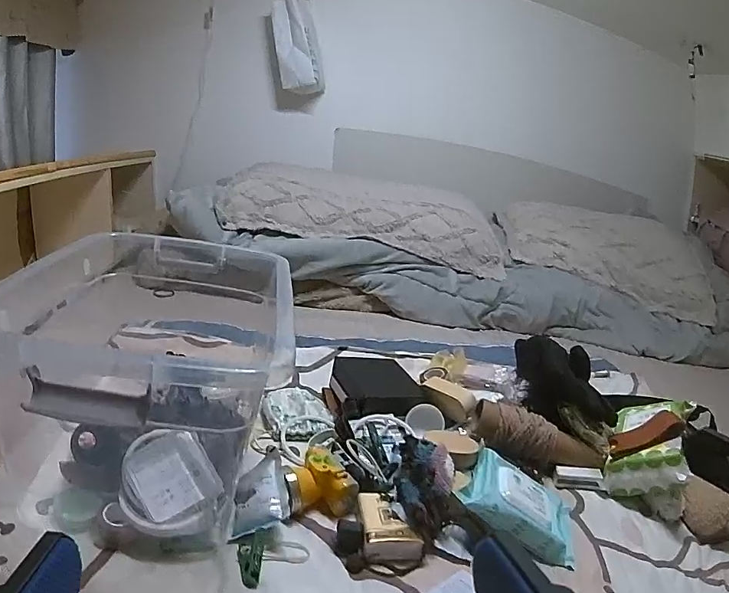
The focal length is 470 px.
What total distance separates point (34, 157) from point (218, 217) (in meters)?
0.668

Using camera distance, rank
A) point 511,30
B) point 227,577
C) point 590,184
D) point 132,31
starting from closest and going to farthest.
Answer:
point 227,577, point 132,31, point 511,30, point 590,184

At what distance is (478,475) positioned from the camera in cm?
42.2

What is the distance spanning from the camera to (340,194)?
1130 millimetres

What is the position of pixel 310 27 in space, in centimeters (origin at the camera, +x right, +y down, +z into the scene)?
(-11.4, -80.8, 123.2)

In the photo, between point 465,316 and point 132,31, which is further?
point 132,31

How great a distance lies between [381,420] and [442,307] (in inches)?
20.95

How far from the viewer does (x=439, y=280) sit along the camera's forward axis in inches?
41.00

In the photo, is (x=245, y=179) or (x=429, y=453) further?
(x=245, y=179)

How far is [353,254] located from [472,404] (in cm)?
53.0

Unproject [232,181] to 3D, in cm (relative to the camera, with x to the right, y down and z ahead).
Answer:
(-31.6, -29.7, 113.2)

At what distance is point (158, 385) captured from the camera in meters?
0.263

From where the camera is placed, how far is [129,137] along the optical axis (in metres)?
1.317

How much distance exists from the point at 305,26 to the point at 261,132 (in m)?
0.364

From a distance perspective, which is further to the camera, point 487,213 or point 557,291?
point 487,213

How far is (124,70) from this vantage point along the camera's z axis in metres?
1.245

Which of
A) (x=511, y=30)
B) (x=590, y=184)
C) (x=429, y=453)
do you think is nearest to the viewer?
(x=429, y=453)

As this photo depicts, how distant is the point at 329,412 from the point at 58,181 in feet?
3.128

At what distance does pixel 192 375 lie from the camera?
0.264 metres

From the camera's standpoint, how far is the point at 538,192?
1.485m

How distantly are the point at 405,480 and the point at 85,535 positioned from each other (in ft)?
0.985

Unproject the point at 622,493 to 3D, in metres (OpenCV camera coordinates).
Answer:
(0.332, 0.216, 0.486)

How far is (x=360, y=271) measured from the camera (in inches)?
40.59
